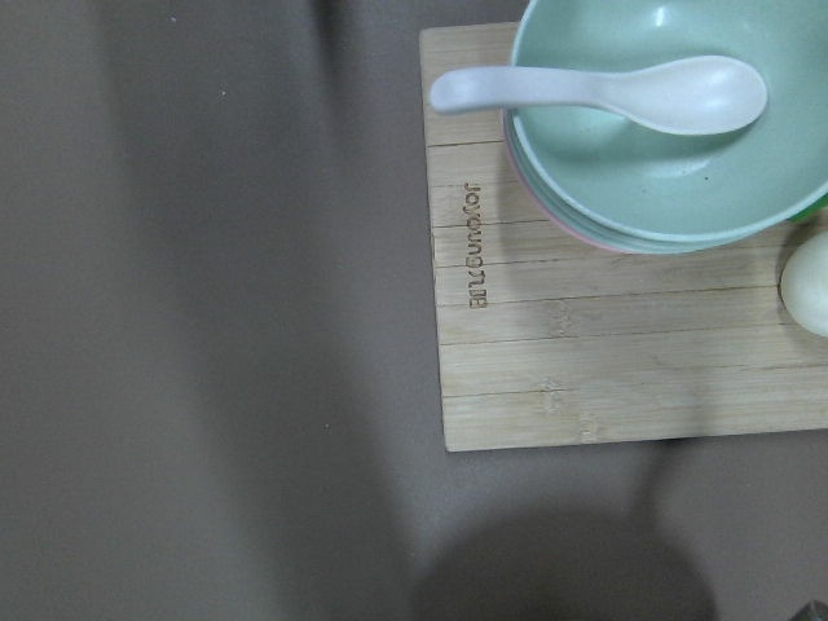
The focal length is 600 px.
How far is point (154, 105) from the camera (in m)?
0.348
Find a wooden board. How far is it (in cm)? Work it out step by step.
Location: (588, 343)
Edges: (435, 275), (786, 257)
Apparent span = √((786 − 435)² + (275 − 257)²) = 351 px
True span ≈ 19.9 cm
Depth = focal length × true span / apparent span = 600 × 19.9 / 351 = 34.0 cm
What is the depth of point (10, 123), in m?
0.351
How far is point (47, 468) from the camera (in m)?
0.372
